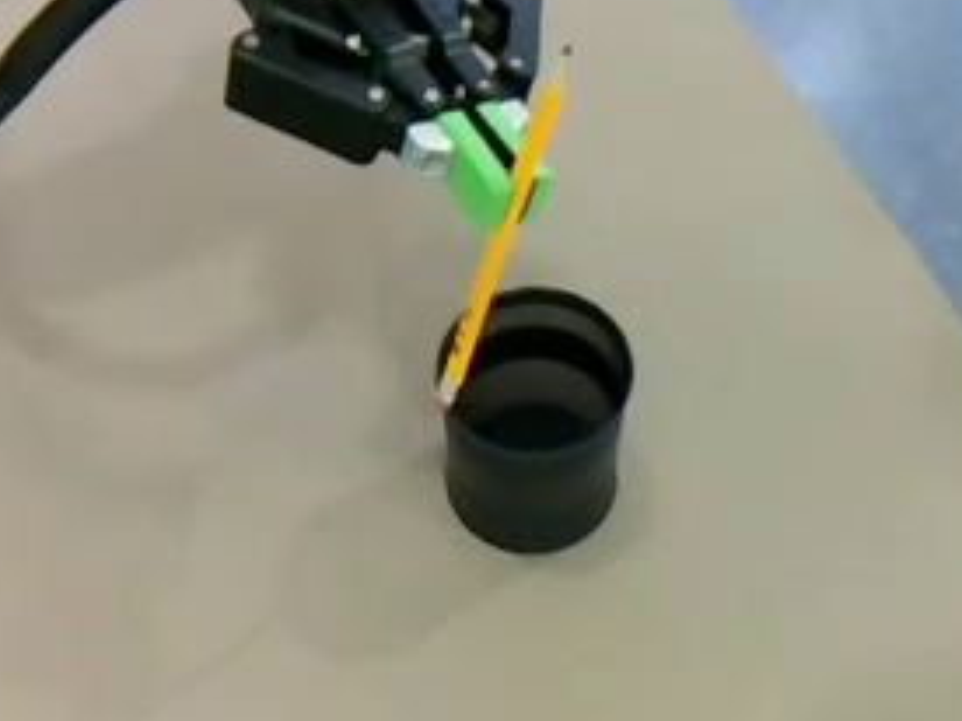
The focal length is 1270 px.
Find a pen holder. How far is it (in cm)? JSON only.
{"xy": [536, 421], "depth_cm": 56.9}
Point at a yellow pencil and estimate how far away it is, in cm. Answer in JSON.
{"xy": [505, 236], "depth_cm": 43.5}
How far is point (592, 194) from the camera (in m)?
0.693
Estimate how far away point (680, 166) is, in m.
0.707
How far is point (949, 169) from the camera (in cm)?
201.7
